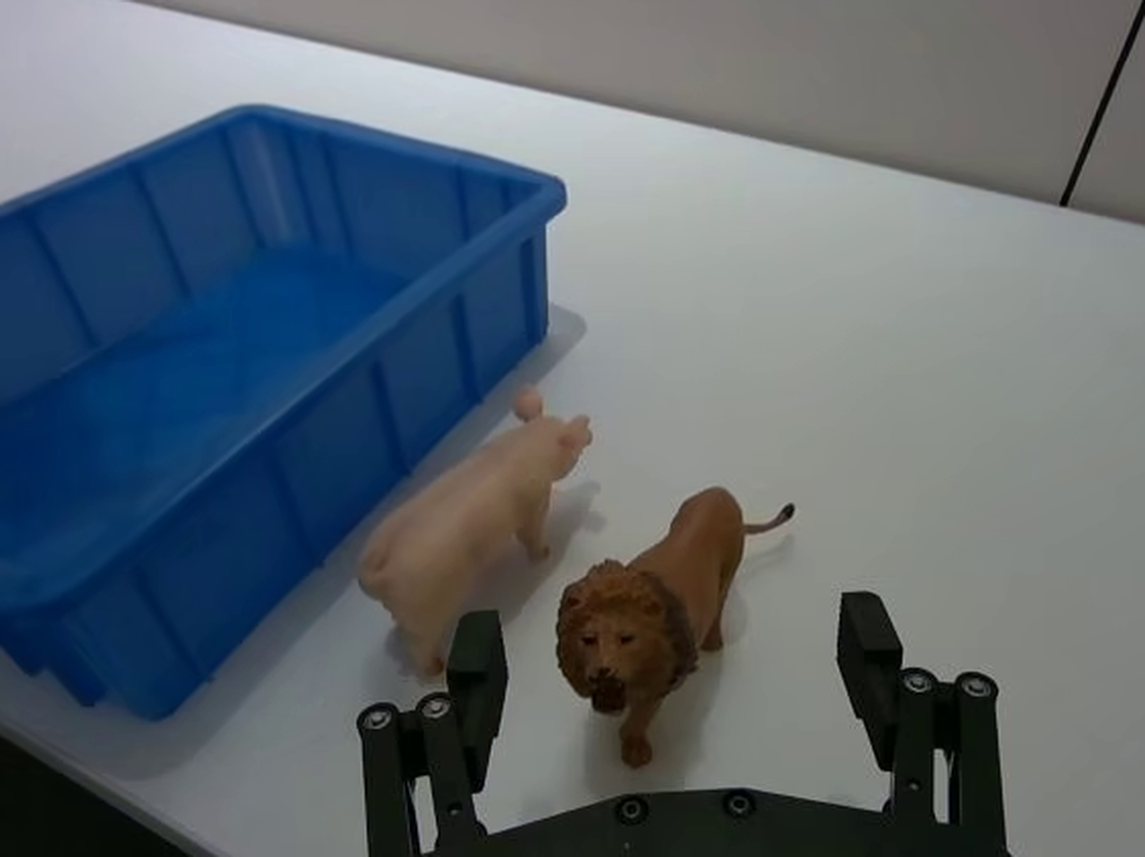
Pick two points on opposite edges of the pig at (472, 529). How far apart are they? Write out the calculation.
Physical size ≈ 8.6 cm
Opposite edges: (393, 617), (577, 415)
Size in the image = √((577 - 393)² + (617 - 415)²) = 273 px
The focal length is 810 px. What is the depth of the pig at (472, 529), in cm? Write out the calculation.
Depth = focal length × physical size / size in the image = 810 × 8.6 / 273 = 25.5 cm
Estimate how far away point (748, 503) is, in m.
0.303
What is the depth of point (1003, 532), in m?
0.300
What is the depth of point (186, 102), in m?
0.561
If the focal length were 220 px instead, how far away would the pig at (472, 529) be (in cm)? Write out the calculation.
Depth = focal length × physical size / size in the image = 220 × 8.6 / 273 = 6.9 cm
